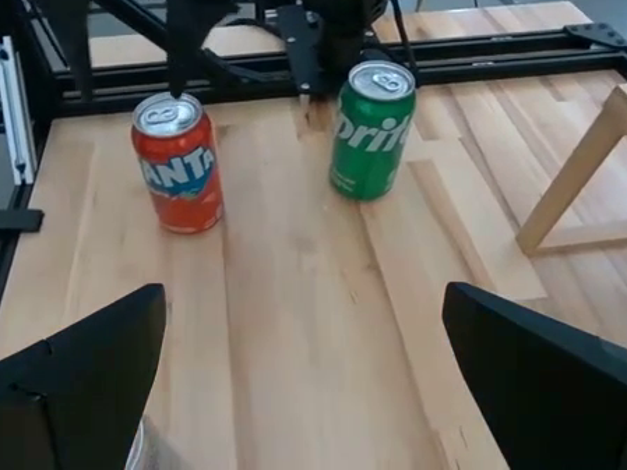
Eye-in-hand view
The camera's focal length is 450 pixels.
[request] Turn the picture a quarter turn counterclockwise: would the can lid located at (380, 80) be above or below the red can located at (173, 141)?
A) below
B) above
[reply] B
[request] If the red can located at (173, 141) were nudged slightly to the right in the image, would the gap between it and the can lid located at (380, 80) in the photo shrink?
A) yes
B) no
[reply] A
